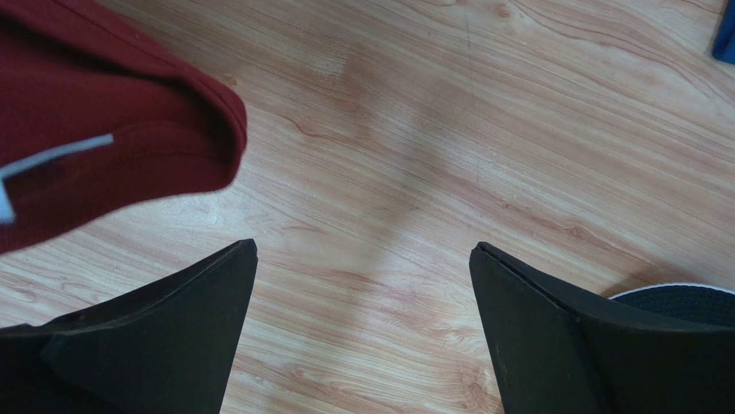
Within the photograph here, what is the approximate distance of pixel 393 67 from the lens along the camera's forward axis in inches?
9.60

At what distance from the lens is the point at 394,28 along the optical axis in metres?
0.24

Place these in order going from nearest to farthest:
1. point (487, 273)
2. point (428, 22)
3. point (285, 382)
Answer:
point (487, 273)
point (428, 22)
point (285, 382)

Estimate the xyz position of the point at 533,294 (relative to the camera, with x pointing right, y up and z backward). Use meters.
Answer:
(0.043, -0.022, -0.093)

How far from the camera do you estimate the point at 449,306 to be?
0.911 feet

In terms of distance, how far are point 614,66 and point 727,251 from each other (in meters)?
0.16

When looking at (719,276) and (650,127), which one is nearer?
(650,127)

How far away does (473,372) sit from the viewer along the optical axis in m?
0.29

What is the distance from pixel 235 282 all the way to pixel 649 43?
0.954ft

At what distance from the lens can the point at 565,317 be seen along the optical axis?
3.08 inches

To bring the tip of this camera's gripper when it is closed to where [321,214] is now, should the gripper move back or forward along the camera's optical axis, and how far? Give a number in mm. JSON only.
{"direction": "forward", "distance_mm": 114}

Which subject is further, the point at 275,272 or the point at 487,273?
the point at 275,272

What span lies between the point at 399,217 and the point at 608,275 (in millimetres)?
163

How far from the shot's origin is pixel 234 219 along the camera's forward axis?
26.4 centimetres

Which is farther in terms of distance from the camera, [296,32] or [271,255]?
[271,255]

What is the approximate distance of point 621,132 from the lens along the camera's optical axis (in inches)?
9.93

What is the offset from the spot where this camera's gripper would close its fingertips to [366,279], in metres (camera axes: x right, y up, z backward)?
(0.004, -0.037, -0.124)

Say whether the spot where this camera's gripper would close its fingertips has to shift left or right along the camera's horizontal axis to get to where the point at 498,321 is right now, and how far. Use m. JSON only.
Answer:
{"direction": "right", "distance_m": 0.044}

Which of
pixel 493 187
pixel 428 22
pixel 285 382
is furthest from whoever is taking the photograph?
pixel 285 382

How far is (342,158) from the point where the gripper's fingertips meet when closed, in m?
0.12

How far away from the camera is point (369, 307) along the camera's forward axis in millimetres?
278

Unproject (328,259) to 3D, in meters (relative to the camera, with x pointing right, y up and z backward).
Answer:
(-0.025, -0.039, -0.270)

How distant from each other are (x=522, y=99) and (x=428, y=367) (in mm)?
209

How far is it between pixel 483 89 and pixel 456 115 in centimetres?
2.5

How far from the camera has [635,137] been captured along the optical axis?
9.96 inches

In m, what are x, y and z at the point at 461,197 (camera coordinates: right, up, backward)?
(0.070, 0.006, -0.261)

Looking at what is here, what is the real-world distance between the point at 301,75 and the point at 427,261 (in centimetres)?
15.7
